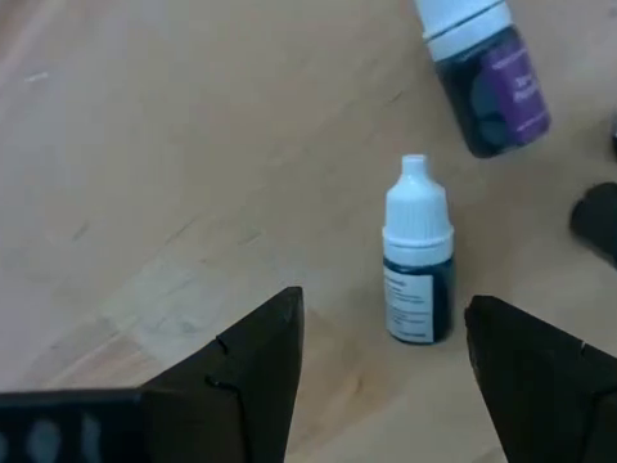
gripper needs to line up with the dark bottle at (474, 43). which way should it move sideways, left or right? Answer: right
Which vertical image direction gets the gripper out of the way of the small white-capped bottle at (418, 232)? Answer: down
In the wrist camera image, which vertical direction is the small white-capped bottle at (418, 232) from the dark bottle at (474, 43)? Reply with down or up. Answer: down
Right or left? Which way must the small white-capped bottle at (418, 232) be moved for it to appear horizontally centred in the photo? Answer: left
